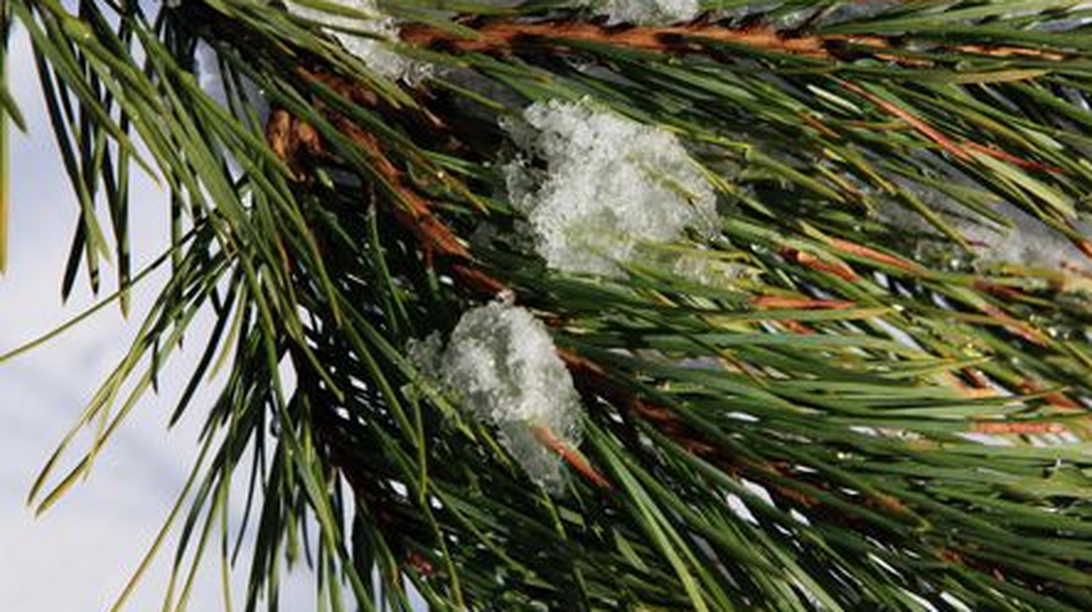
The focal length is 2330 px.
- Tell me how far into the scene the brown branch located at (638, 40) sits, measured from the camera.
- About 43.9 centimetres
